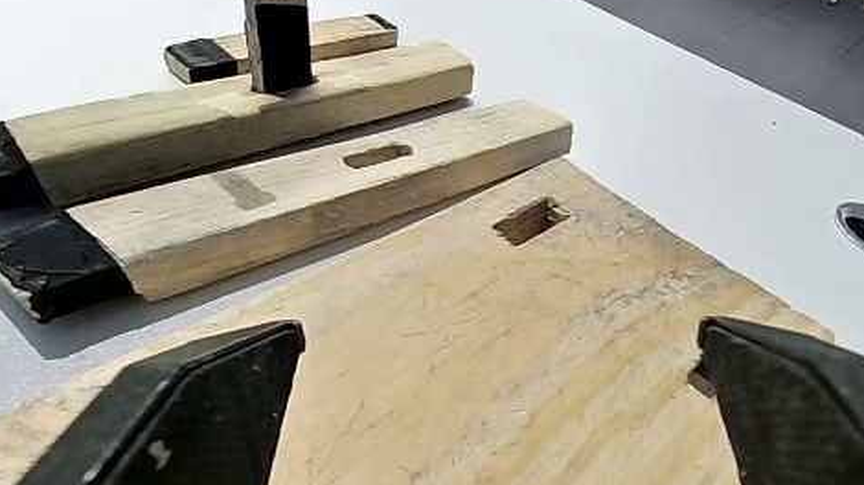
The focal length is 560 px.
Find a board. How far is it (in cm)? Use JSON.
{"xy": [186, 234], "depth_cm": 17.7}
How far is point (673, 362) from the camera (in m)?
0.179
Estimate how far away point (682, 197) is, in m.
0.304
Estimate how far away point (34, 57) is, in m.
0.263
